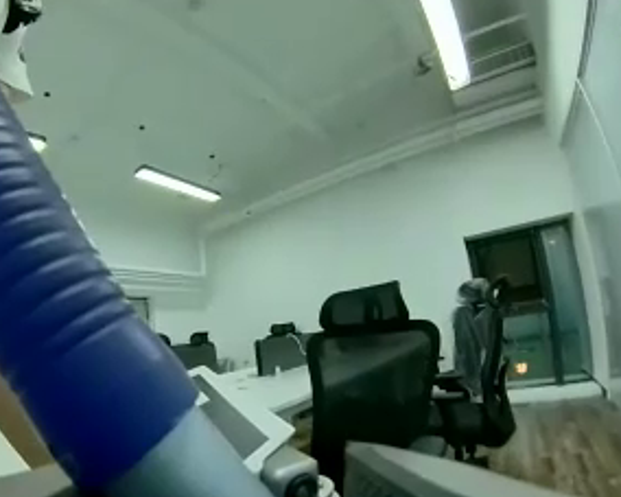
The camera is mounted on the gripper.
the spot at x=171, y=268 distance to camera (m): 5.11
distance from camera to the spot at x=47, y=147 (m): 3.41
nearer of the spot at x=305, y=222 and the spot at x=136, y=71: spot at x=136, y=71
